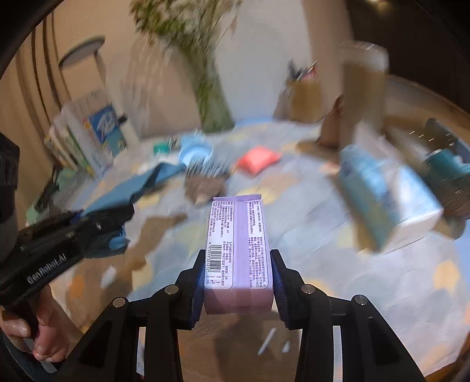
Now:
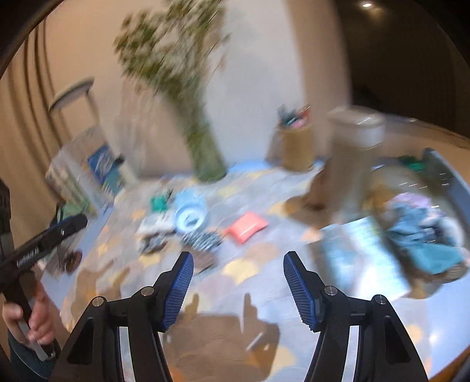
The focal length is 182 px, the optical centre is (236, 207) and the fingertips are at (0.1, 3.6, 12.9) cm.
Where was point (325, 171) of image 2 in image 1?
[337, 108]
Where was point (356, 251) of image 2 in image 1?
[384, 160]
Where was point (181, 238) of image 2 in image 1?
[186, 172]
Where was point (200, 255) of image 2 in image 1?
[208, 179]
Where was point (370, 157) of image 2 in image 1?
[381, 80]
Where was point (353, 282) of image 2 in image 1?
[388, 190]
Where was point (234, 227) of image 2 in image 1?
[245, 158]
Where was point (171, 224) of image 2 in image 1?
[174, 161]
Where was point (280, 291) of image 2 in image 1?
[304, 216]
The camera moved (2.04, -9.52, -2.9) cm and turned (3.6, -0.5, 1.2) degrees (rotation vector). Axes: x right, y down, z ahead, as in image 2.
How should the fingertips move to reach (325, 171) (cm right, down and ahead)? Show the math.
Same point in image 1: (337, 108)
Lens distortion: too large to triangulate
Depth ≈ 27.3 cm
Right of the camera ≈ 14.8 cm
Down from the camera ≈ -6.0 cm
From the fingertips = (right, down, depth) − fingertips = (14.8, -6.0, 27.3) − (0.1, 3.6, 12.9) = (14.7, -9.6, 14.4) cm
If I closed now, would that point be between the fingertips? no
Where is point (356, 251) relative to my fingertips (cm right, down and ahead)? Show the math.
Same point in image 1: (384, 160)
Lens distortion: too large to triangulate
Depth ≈ 17.8 cm
Right of the camera ≈ 14.3 cm
Down from the camera ≈ 5.2 cm
From the fingertips = (right, down, depth) − fingertips = (14.3, 5.2, 17.8) − (0.1, 3.6, 12.9) = (14.2, 1.6, 4.9) cm
If I closed now, would that point be between the fingertips? no
